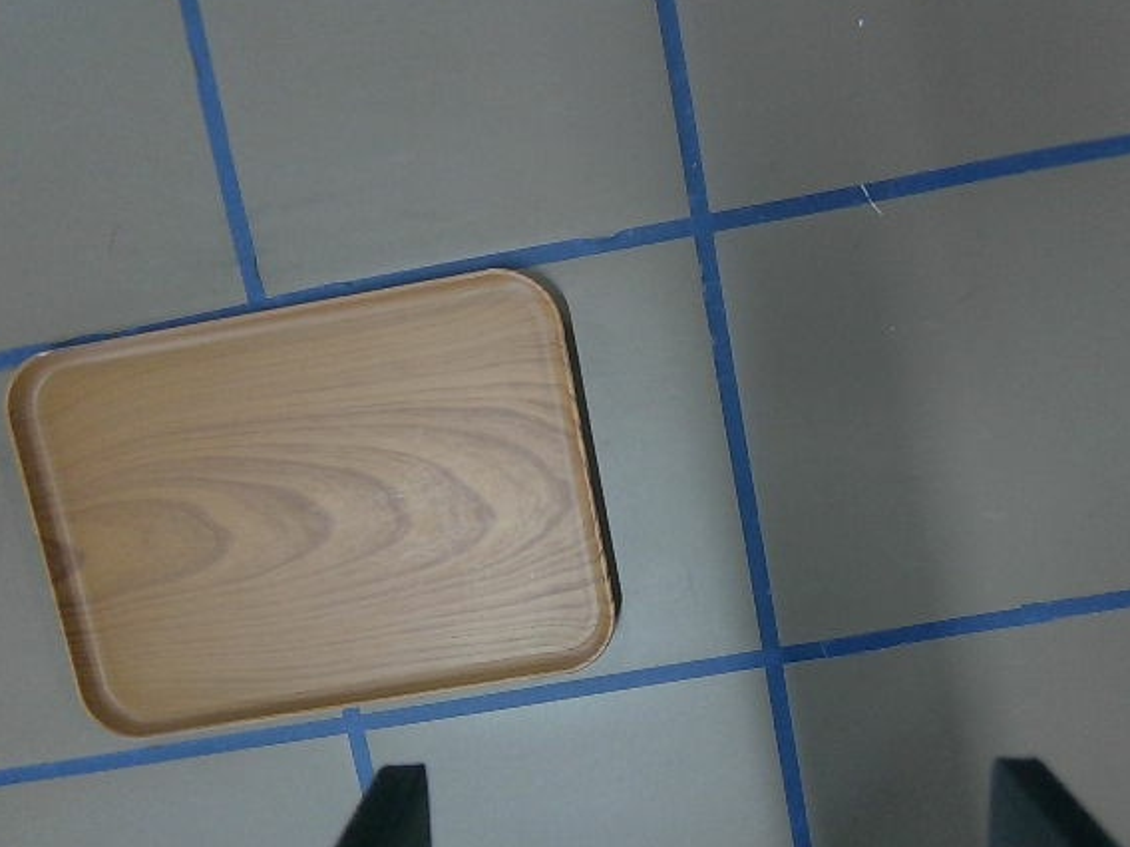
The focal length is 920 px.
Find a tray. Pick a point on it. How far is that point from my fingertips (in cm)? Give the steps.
Where the fingertips would meet: pixel (703, 784), depth: about 16.0 cm
Tray: pixel (315, 506), depth: about 50.7 cm
Ahead = object depth - fingertip depth = 50.7 - 16.0 = 34.7 cm
Right of the fingertips: about -18.8 cm
Down from the fingertips: about -2.7 cm
Straight-line distance = sqrt(ahead^2 + right^2 + down^2) = sqrt(34.7^2 + (-18.8)^2 + (-2.7)^2) = 39.6 cm
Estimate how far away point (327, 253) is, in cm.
49.0
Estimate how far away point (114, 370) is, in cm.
50.1
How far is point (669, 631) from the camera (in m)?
0.512
